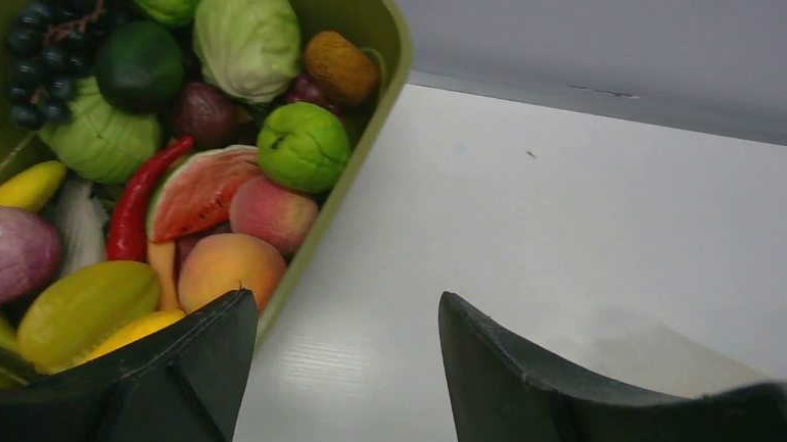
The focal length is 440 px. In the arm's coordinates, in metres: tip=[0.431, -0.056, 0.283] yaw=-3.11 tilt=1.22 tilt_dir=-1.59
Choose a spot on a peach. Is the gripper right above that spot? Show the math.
Peach: at (231, 262)
Where the gripper would land: (315, 363)
Gap right in the image ≈ -0.062 m
Gap up in the image ≈ 0.053 m
Image right, in the arm's axes = (cos(yaw), sin(yaw)) = (cos(-3.11), sin(-3.11)) = (-1.000, -0.032)
Image up, in the arm's axes = (-sin(yaw), cos(yaw)) = (0.032, -1.000)
Move = gap right · image right + gap up · image up = -0.062 · (-1.000, -0.032) + 0.053 · (0.032, -1.000) = (0.064, -0.051) m
New position = tip + move = (0.431, -0.056) + (0.064, -0.051) = (0.495, -0.107) m
Distance to move = √(0.064² + (-0.051)²) = 0.082 m
Lined up (within 0.02 m)? 0.082 ≥ 0.02, so no
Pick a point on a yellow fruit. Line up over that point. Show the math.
Yellow fruit: at (27, 191)
Where the gripper would land: (315, 363)
Gap right in the image ≈ -0.239 m
Gap up in the image ≈ 0.124 m
Image right, in the arm's axes = (cos(yaw), sin(yaw)) = (cos(-3.11), sin(-3.11)) = (-1.000, -0.032)
Image up, in the arm's axes = (-sin(yaw), cos(yaw)) = (0.032, -1.000)
Move = gap right · image right + gap up · image up = -0.239 · (-1.000, -0.032) + 0.124 · (0.032, -1.000) = (0.243, -0.116) m
New position = tip + move = (0.431, -0.056) + (0.243, -0.116) = (0.674, -0.172) m
Distance to move = √(0.243² + (-0.116)²) = 0.269 m
Already lined up (within 0.02 m)? 0.269 ≥ 0.02, so no
